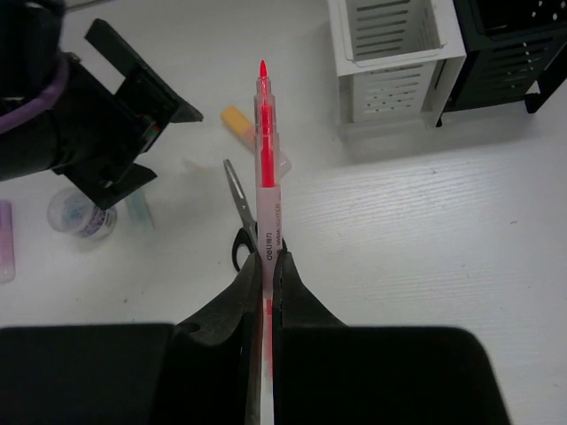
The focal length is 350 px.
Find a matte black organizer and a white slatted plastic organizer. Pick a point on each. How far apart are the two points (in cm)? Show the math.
Matte black organizer: pixel (515, 39), depth ≈ 28.3 cm
White slatted plastic organizer: pixel (376, 62), depth ≈ 30.1 cm
Gap in the image plane ≈ 11.0 cm
Depth gap = 30.1 - 28.3 = 1.8 cm
Total distance = √(gap in the image plane² + depth gap²) = √(11.0² + 1.8²) = 11.1 cm
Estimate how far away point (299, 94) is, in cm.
45.7
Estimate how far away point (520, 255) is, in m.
0.357
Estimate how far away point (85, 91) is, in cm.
26.7
